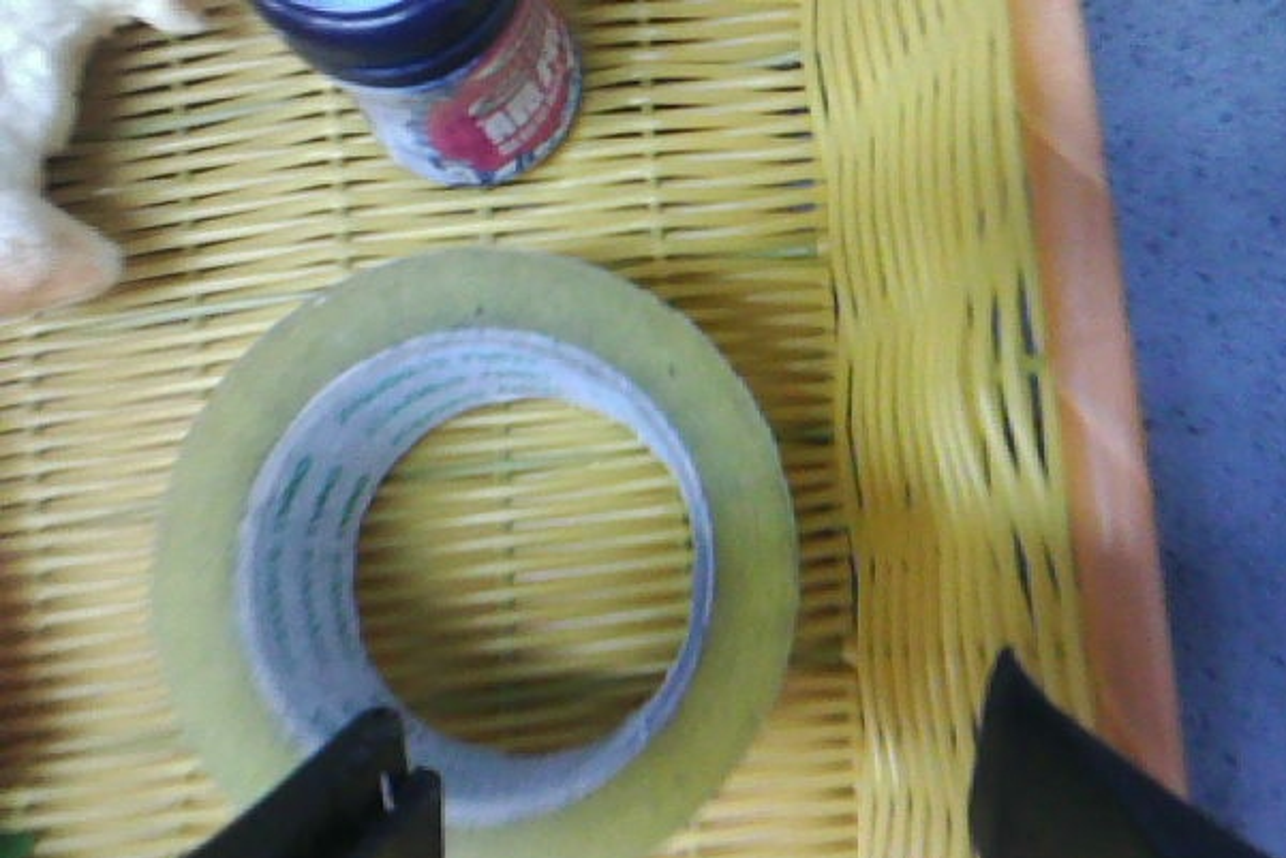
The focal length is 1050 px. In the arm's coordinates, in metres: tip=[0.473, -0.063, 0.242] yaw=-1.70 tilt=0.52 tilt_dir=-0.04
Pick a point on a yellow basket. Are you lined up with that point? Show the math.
Yellow basket: pixel (816, 172)
Going straight down, the gripper lands at: (722, 737)
Offset right in the picture ≈ 0.022 m
Offset up in the picture ≈ 0.120 m
Picture right, in the arm's axes = (cos(yaw), sin(yaw)) = (cos(-1.70), sin(-1.70)) = (-0.129, -0.992)
Picture up, in the arm's axes = (-sin(yaw), cos(yaw)) = (0.992, -0.129)
Move = offset right * picture right + offset up * picture up = 0.022 * (-0.129, -0.992) + 0.120 * (0.992, -0.129) = (0.116, -0.037) m
New position = tip + move = (0.473, -0.063) + (0.116, -0.037) = (0.589, -0.100) m
Distance to move = sqrt(0.116^2 + (-0.037)^2) = 0.122 m
Lined up (within 0.02 m)? 0.122 >= 0.02, so no
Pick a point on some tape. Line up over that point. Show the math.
Tape: pixel (420, 341)
Going straight down, the gripper lands at: (722, 737)
Offset right in the picture ≈ -0.052 m
Offset up in the picture ≈ 0.070 m
Picture right, in the arm's axes = (cos(yaw), sin(yaw)) = (cos(-1.70), sin(-1.70)) = (-0.129, -0.992)
Picture up, in the arm's axes = (-sin(yaw), cos(yaw)) = (0.992, -0.129)
Move = offset right * picture right + offset up * picture up = -0.052 * (-0.129, -0.992) + 0.070 * (0.992, -0.129) = (0.076, 0.043) m
New position = tip + move = (0.473, -0.063) + (0.076, 0.043) = (0.549, -0.020) m
Distance to move = sqrt(0.076^2 + 0.043^2) = 0.087 m
Lined up to begin with (within 0.02 m)? 0.087 >= 0.02, so no
